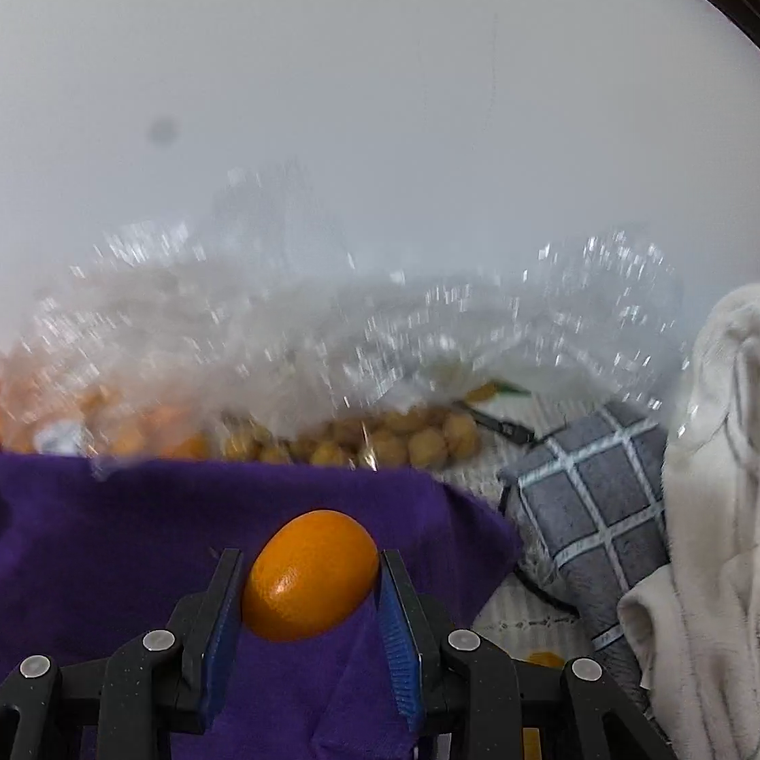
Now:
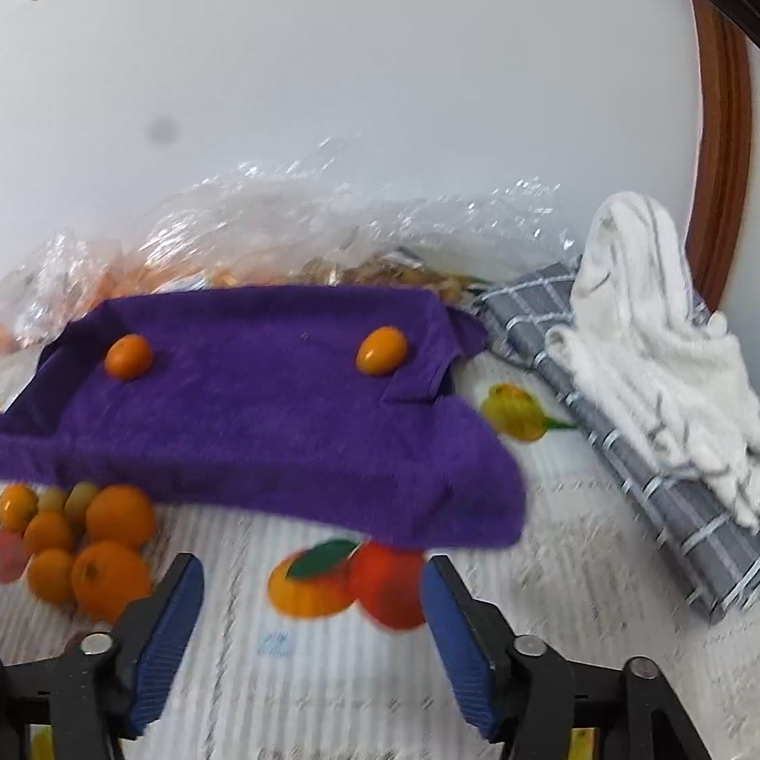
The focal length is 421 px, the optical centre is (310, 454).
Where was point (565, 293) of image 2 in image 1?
[653, 460]
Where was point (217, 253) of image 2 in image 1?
[98, 385]
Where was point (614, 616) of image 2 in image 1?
out of view
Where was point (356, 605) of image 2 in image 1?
out of view
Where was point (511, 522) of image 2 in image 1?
out of view
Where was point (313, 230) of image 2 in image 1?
[229, 348]
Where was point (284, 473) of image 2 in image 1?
out of view
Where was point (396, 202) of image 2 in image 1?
[368, 297]
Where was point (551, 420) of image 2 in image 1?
hidden
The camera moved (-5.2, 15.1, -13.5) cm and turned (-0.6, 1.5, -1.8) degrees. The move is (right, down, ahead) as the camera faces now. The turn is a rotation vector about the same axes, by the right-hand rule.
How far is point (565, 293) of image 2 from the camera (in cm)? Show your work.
Match in image 1: (653, 460)
Lens distortion: too large to triangulate
Estimated depth ≈ 30.6 cm
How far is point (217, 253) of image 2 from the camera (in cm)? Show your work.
Match in image 1: (98, 385)
Lens distortion: too large to triangulate
Estimated depth ≈ 38.4 cm
